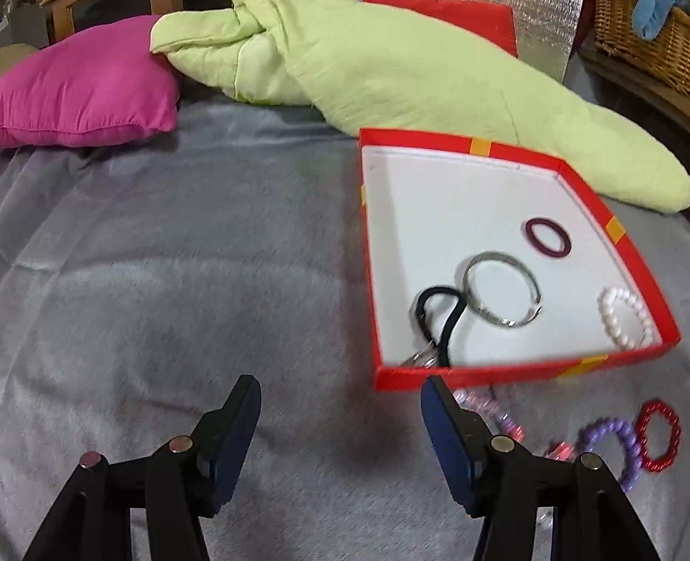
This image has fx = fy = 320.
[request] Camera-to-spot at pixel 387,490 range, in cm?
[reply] approx. 13 centimetres
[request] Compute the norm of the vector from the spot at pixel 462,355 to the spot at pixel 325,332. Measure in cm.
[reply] approx. 8 centimetres
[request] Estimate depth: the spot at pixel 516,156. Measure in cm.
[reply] approx. 33 centimetres
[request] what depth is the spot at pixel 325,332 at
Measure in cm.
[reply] approx. 19 centimetres
